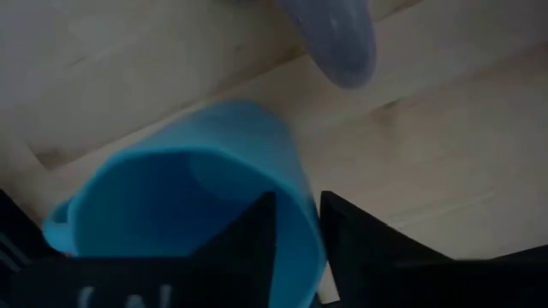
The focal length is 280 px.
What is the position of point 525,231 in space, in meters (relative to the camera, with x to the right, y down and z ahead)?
(0.188, 0.056, 0.207)

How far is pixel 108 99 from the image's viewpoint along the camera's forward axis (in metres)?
0.171

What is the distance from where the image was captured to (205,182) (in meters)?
0.185

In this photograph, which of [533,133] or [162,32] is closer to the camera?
[162,32]

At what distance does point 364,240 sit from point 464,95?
14.8 cm

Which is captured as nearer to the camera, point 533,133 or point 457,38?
point 457,38

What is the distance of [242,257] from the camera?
0.061 metres

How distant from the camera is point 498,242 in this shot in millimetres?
212

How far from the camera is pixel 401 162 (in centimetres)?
18.6

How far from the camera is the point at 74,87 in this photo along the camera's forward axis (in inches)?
6.61

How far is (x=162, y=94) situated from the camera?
0.169 meters

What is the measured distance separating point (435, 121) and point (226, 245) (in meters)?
0.162

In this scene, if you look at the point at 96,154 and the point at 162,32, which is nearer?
the point at 162,32

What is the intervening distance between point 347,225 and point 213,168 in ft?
0.395

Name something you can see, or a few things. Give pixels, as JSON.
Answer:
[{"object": "blue mug", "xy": [171, 205]}]

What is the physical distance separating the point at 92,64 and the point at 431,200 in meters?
0.239

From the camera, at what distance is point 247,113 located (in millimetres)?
160

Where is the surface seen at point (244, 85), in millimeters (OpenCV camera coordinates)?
(-19, -42, 166)
